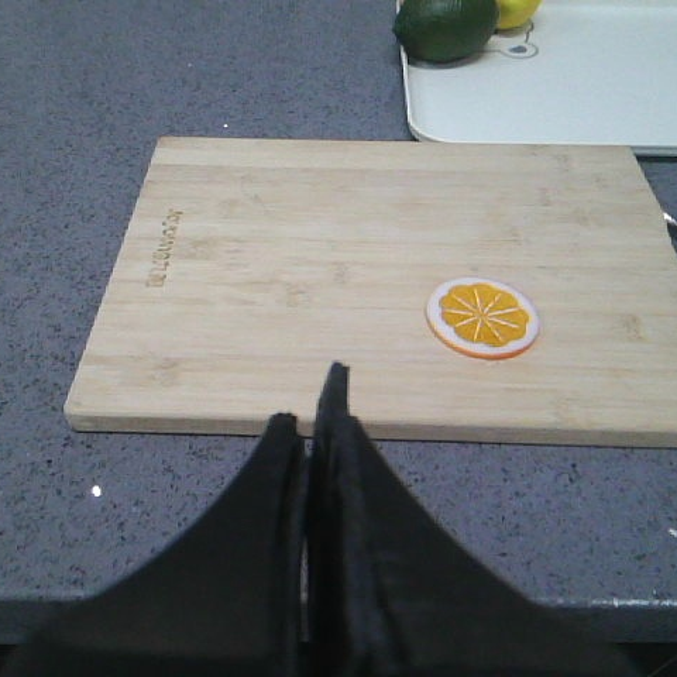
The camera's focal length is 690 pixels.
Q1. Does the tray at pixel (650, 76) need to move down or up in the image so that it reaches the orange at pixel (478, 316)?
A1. down

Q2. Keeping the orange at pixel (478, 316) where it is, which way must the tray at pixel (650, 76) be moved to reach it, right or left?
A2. left

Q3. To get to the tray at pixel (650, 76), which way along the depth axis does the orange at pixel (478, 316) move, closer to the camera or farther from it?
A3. farther

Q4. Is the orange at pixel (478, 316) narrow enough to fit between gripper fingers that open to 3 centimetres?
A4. nope

